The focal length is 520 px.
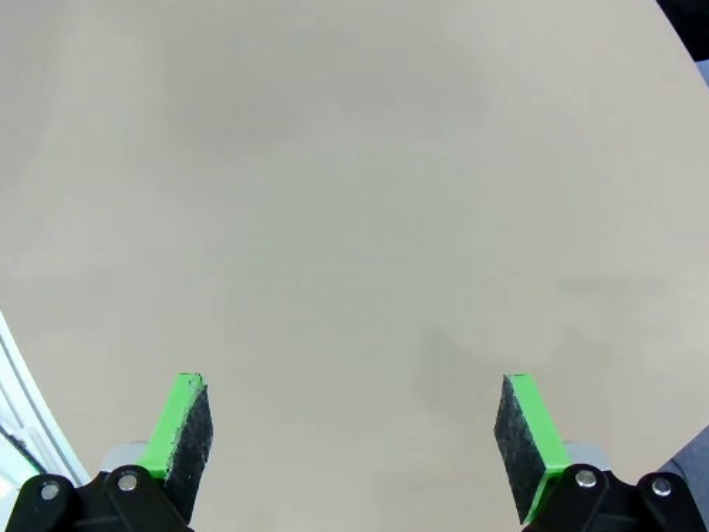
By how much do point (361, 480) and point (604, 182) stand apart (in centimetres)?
26.6

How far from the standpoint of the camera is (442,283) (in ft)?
1.110

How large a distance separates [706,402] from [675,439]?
35mm

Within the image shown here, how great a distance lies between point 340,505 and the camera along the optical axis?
340 mm

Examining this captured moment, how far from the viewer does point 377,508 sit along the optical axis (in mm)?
335

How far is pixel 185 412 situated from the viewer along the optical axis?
12.0 cm

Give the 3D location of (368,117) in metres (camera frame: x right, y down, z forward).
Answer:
(0.010, -0.106, 0.359)

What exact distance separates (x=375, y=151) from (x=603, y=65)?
0.598 feet

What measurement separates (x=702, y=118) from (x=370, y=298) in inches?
11.22

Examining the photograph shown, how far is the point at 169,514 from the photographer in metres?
0.086

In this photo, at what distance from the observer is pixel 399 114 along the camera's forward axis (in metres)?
0.355

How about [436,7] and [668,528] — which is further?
[436,7]

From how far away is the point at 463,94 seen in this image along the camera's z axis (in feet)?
1.142

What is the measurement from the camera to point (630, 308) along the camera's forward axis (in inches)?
12.50

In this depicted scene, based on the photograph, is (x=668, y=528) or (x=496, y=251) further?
(x=496, y=251)

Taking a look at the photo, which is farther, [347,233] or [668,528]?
[347,233]

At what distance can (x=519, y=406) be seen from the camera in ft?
0.401

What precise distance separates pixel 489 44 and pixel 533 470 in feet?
1.062

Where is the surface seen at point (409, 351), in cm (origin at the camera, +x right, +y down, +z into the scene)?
(3.7, 5.7, 34.0)

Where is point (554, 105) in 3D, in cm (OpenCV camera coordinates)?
(14.1, -11.3, 33.6)

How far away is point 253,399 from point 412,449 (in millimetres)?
117
